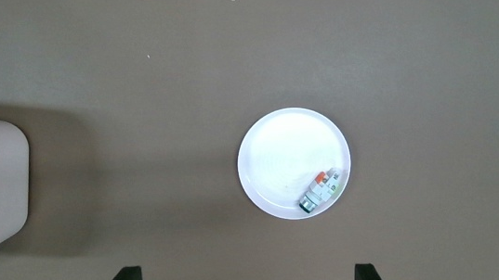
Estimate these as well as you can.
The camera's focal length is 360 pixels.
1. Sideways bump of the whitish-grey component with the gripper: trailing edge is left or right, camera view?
Left.
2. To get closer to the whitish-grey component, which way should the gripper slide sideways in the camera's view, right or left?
Right.
